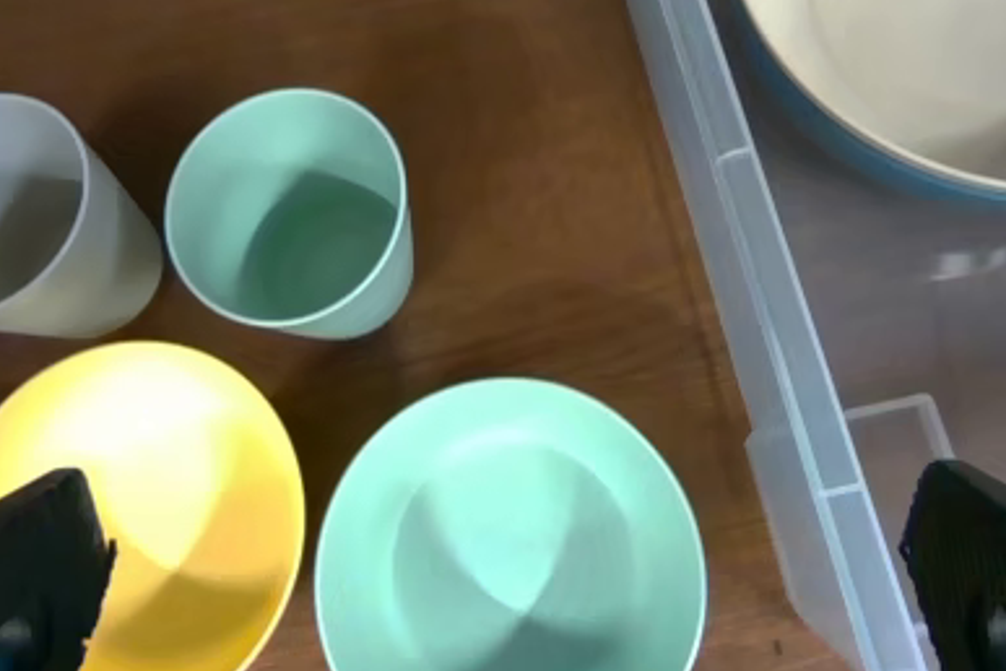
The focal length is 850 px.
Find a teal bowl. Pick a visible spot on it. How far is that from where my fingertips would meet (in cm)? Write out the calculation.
Where the fingertips would meet: pixel (505, 512), depth ≈ 9.5 cm
Teal bowl: pixel (508, 557), depth ≈ 30.2 cm
Forward = object depth - fingertip depth = 30.2 - 9.5 = 20.7 cm
Right of the fingertips ≈ -0.1 cm
Down from the fingertips ≈ 9.0 cm
Total distance = √(forward² + right² + down²) = √(20.7² + (-0.1)² + 9.0²) = 22.6 cm
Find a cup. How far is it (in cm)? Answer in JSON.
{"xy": [289, 237], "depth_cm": 33.9}
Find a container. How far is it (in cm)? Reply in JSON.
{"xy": [895, 297], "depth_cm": 32.8}
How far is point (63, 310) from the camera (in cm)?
28.4
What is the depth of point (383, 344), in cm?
33.1
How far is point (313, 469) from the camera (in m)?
0.32
